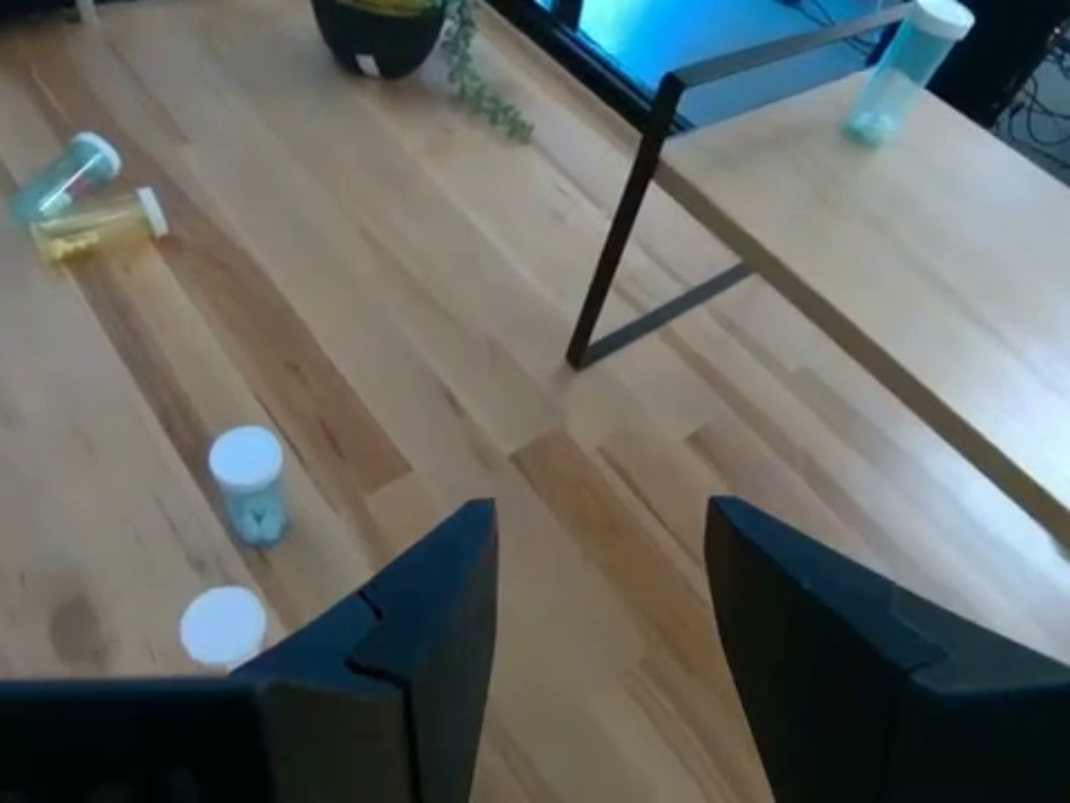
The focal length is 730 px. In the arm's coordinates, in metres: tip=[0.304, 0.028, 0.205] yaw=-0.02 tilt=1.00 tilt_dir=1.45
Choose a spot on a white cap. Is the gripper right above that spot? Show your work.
White cap: at (226, 621)
Where the gripper would land: (478, 778)
Gap right in the picture ≈ -0.094 m
Gap up in the picture ≈ 0.034 m
Picture right, in the arm's axes = (cos(yaw), sin(yaw)) = (cos(-0.02), sin(-0.02)) = (1.000, -0.020)
Picture up, in the arm's axes = (-sin(yaw), cos(yaw)) = (0.020, 1.000)
Move = gap right * picture right + gap up * picture up = -0.094 * (1.000, -0.020) + 0.034 * (0.020, 1.000) = (-0.093, 0.036) m
New position = tip + move = (0.304, 0.028) + (-0.093, 0.036) = (0.211, 0.064) m
Length of the move = sqrt((-0.093)^2 + 0.036^2) = 0.100 m
Lined up (within 0.02 m)? 0.100 >= 0.02, so no
